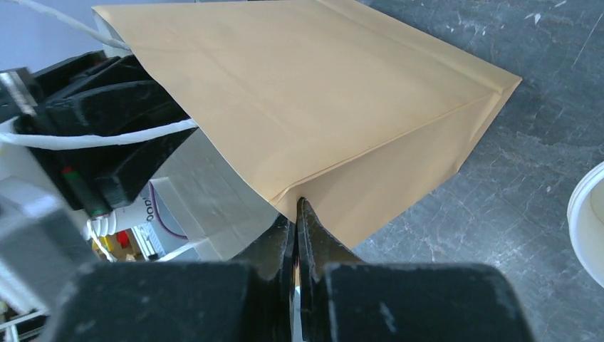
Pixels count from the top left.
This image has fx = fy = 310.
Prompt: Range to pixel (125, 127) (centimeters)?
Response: 17.0cm

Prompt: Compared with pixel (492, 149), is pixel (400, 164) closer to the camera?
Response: Yep

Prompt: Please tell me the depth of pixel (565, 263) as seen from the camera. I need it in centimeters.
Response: 28.6cm

